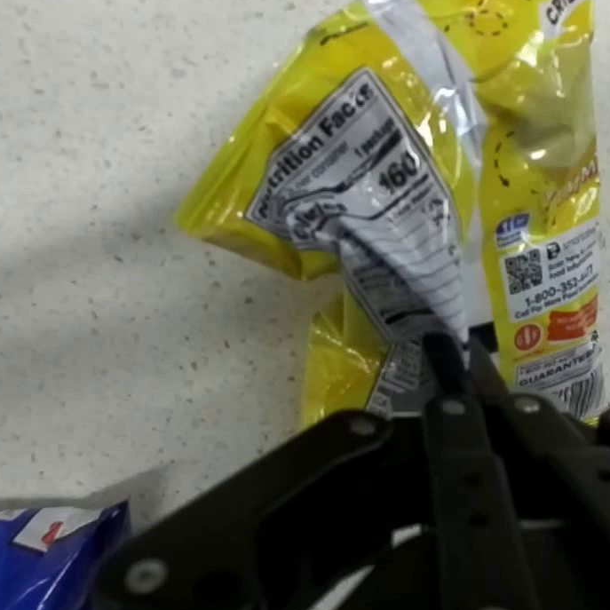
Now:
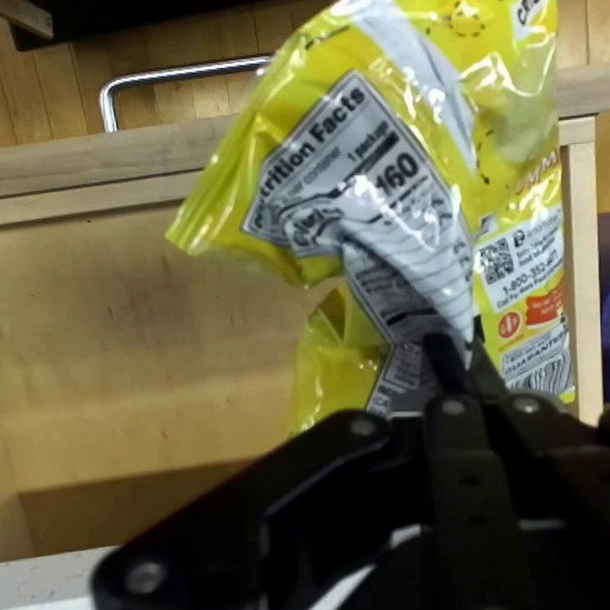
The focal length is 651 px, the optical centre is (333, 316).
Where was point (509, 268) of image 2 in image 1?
moved
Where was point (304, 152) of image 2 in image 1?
moved
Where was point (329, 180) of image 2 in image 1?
moved
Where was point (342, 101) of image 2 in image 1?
moved
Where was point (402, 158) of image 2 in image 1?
moved
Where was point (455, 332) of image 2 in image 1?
moved
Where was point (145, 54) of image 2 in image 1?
out of view
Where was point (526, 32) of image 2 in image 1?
moved
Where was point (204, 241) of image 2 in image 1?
moved
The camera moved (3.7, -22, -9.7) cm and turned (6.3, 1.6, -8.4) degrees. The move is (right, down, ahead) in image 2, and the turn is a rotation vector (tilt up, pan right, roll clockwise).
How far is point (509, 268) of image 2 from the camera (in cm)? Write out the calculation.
Match in image 1: it moved, so can't triangulate
Depth ≈ 17.3 cm
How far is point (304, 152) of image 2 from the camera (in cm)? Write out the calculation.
Match in image 1: it moved, so can't triangulate
Depth ≈ 13.9 cm
